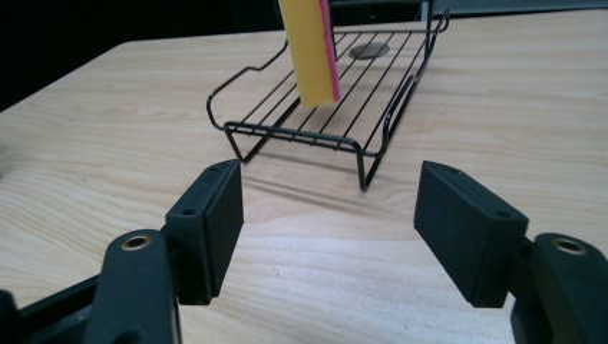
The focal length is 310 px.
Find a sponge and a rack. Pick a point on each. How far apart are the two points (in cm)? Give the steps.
Sponge: pixel (317, 56), depth ≈ 21.4 cm
Rack: pixel (374, 52), depth ≈ 37.1 cm
Gap in the image plane ≈ 9.9 cm
Depth gap = 37.1 − 21.4 = 15.7 cm
Straight-line distance = √(gap in the image plane² + depth gap²) = √(9.9² + 15.7²) = 18.6 cm
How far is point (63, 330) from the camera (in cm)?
5.7
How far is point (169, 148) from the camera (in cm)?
31.2
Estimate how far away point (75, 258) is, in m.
0.229
